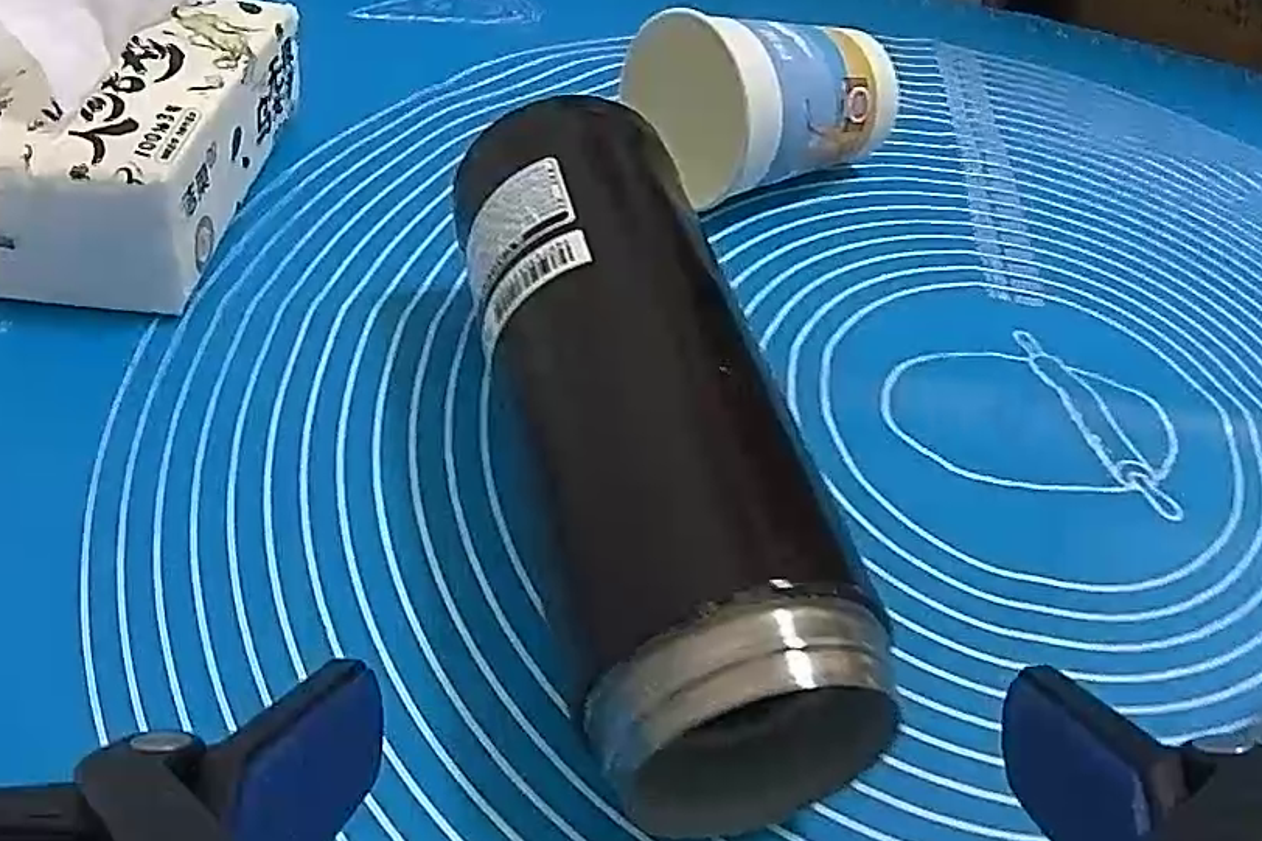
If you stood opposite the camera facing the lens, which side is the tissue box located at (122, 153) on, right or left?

Right

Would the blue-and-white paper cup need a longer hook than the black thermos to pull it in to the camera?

Yes

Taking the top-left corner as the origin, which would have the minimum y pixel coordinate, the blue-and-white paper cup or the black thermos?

The blue-and-white paper cup

